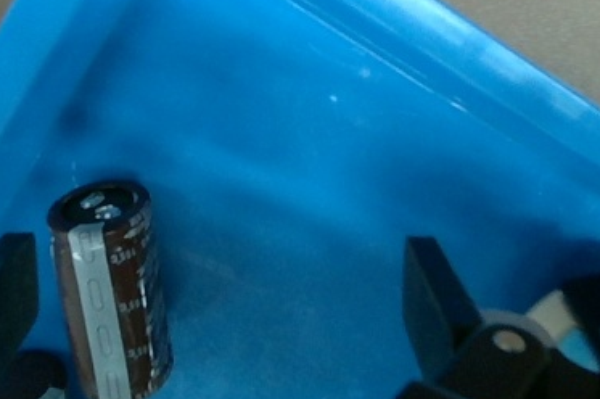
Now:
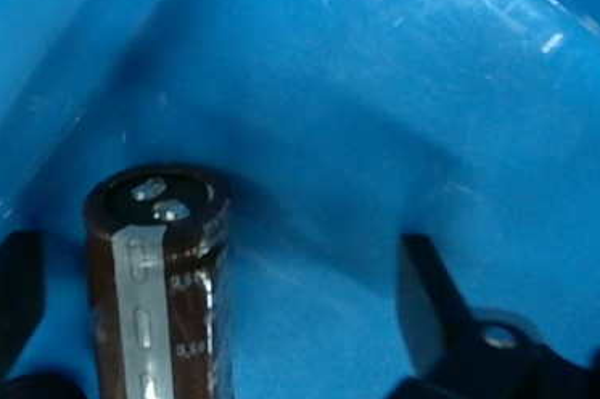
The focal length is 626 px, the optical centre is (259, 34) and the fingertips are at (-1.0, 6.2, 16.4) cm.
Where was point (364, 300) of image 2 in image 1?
[260, 268]
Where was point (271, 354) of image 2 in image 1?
[198, 314]
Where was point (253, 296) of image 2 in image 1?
[179, 271]
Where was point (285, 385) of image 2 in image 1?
[212, 336]
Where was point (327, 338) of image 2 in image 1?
[238, 298]
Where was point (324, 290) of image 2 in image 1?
[230, 262]
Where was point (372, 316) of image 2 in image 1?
[268, 280]
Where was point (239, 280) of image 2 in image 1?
[168, 260]
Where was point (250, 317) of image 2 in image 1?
[179, 287]
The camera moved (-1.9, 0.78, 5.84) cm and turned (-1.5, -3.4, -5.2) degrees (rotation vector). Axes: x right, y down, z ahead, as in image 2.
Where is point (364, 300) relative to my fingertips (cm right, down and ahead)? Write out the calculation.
Same point in image 1: (260, 268)
Lens distortion: small
Corrected for the turn = (260, 268) rotated by (1.5, 3.4, 5.2) degrees = (277, 251)
Shift in x = 277 − 364 = -87 px
Pixels from centre = 277 − 259 = 18 px
Depth = (focal length × move right − pixels from centre × move ahead) ÷ shift = (626 × (-1.9) − 18 × 5.84) ÷ (-87) = (-1189.4 − 105.12) ÷ (-87) = -1294.52 ÷ (-87) = 14.9 cm
Right of the camera = (x − centre x) × depth ÷ focal length = (364 − 259) × 14.9 ÷ 626 = 2.5 cm
Down from the camera = (y − centre y) × depth ÷ focal length = (300 − 34) × 14.9 ÷ 626 = 6.3 cm
Offset = (right, down, depth) − fingertips = (2.5, 6.3, 14.9) − (-1.0, 6.2, 16.4) = (3.5, 0.1, -1.5) cm
Between the fingers? maybe
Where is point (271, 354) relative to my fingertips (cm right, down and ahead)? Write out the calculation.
Same point in image 1: (198, 314)
Lens distortion: small
Corrected for the turn = (198, 314) rotated by (1.5, 3.4, 5.2) degrees = (212, 288)
Shift in y = 288 − 354 = -66 px
Pixels from centre = 288 − 34 = 254 px
Depth = (focal length × move down − pixels from centre × move ahead) ÷ shift = (626 × 0.78 − 254 × 5.84) ÷ (-66) = (488.28 − 1483.36) ÷ (-66) = -995.08 ÷ (-66) = 15.1 cm
Right of the camera = (x − centre x) × depth ÷ focal length = (271 − 259) × 15.1 ÷ 626 = 0.3 cm
Down from the camera = (y − centre y) × depth ÷ focal length = (354 − 34) × 15.1 ÷ 626 = 7.7 cm
Offset = (right, down, depth) − fingertips = (0.3, 7.7, 15.1) − (-1.0, 6.2, 16.4) = (1.3, 1.5, -1.3) cm
Between the fingers? maybe
